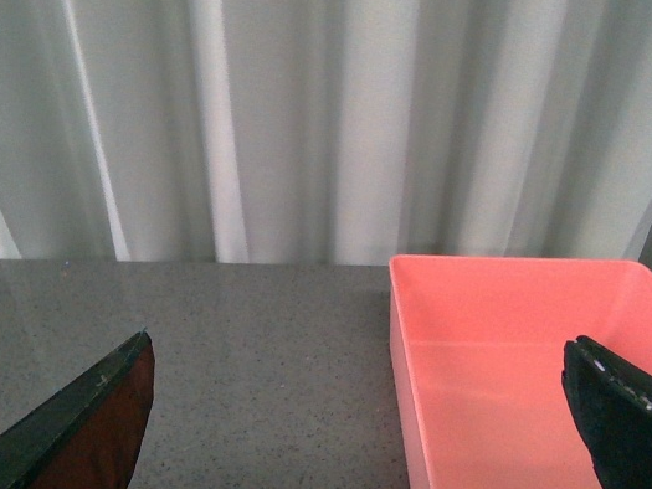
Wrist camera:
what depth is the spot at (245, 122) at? 560mm.
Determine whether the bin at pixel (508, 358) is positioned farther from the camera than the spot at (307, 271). No.
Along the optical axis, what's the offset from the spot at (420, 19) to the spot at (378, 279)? 135mm.
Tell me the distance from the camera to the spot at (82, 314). 567mm.
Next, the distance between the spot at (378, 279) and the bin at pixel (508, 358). 191mm.
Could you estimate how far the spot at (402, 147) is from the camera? 586mm.
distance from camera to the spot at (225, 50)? 510mm.
